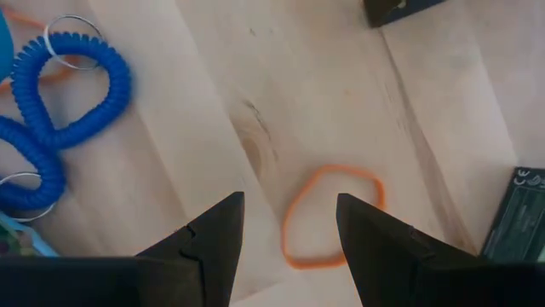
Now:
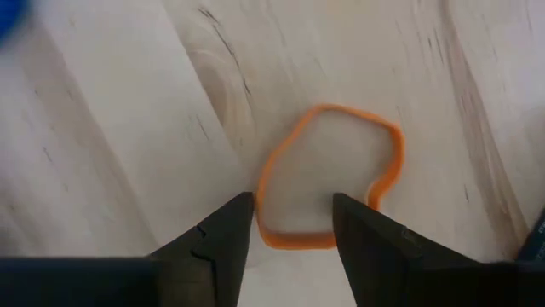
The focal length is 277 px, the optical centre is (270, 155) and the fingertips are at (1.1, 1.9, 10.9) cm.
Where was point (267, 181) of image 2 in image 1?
[290, 220]
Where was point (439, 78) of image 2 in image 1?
[406, 147]
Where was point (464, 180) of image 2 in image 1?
[428, 215]
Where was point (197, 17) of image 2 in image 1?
[243, 107]
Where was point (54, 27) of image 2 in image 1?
[146, 113]
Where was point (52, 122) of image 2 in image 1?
[137, 176]
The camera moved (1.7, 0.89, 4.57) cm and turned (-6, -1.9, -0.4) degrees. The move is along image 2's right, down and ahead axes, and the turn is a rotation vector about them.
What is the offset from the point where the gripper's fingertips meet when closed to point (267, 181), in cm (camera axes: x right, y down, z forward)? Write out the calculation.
Match in image 1: (290, 220)
Lens distortion: small
Without the rotation = (290, 220) rotated by (6, 1.9, 0.4) degrees = (298, 190)
Parallax in x = 298 - 267 = 31 px
Pixels from centre = 298 - 270 = 28 px
Depth = (focal length * move right - pixels from centre * move ahead) / parallax = (277 * 1.7 - 28 * 4.57) / 31 = (470.9 - 127.96) / 31 = 342.94 / 31 = 11.1 cm
Right of the camera = (x - centre x) * depth / focal length = (267 - 270) * 11.1 / 277 = -0.1 cm
Down from the camera = (y - centre y) * depth / focal length = (181 - 155) * 11.1 / 277 = 1.0 cm
From the fingertips = (right, down, depth) - fingertips = (-0.1, 1.0, 11.1) - (1.1, 1.9, 10.9) = (-1.2, -0.9, 0.2) cm
Would the fingertips close on that exact spot? yes
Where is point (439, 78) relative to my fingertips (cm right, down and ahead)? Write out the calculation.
Match in image 1: (406, 147)
Lens distortion: small
Without the rotation = (406, 147) rotated by (6, 1.9, 0.4) degrees = (419, 118)
Parallax in y = 118 - 78 = 40 px
Pixels from centre = 118 - 155 = -37 px
Depth = (focal length * move down - pixels from centre * move ahead) / parallax = (277 * 0.89 - (-37) * 4.57) / 40 = (246.53 - (-169.09)) / 40 = 415.62 / 40 = 10.4 cm
Right of the camera = (x - centre x) * depth / focal length = (439 - 270) * 10.4 / 277 = 6.3 cm
Down from the camera = (y - centre y) * depth / focal length = (78 - 155) * 10.4 / 277 = -2.9 cm
From the fingertips = (right, down, depth) - fingertips = (6.3, -2.9, 10.4) - (1.1, 1.9, 10.9) = (5.2, -4.8, -0.5) cm
Would the fingertips close on that exact spot? no
